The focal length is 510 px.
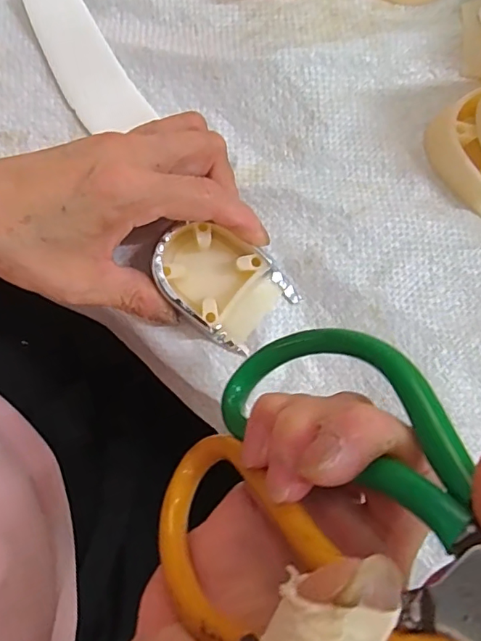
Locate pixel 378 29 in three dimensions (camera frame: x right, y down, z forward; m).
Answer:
(0.075, -0.159, 0.269)

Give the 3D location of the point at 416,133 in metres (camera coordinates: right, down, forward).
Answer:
(0.093, -0.099, 0.265)

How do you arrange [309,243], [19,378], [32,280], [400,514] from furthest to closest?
[19,378], [309,243], [32,280], [400,514]

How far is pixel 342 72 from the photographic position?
26.3 centimetres

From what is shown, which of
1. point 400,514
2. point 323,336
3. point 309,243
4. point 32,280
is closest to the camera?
point 400,514

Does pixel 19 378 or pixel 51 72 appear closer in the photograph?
pixel 51 72

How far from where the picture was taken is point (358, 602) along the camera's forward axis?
102 millimetres

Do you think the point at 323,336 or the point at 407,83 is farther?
the point at 407,83

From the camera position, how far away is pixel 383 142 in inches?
10.36

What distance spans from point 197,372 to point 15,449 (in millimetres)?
108

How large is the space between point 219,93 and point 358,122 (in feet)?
0.246

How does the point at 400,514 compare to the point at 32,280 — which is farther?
the point at 32,280

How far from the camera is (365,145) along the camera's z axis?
262mm

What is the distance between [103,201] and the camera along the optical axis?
0.637 ft

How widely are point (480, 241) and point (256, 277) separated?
0.117 metres

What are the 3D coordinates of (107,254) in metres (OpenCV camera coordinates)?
(-0.058, -0.029, 0.218)

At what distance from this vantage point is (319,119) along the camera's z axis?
261mm

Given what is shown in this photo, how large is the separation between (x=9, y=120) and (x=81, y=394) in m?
0.176

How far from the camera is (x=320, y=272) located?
25.2cm

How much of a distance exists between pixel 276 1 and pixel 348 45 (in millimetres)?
50

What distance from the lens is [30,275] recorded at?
20.8 cm

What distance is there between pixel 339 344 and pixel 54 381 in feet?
0.738

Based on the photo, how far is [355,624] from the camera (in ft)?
0.338
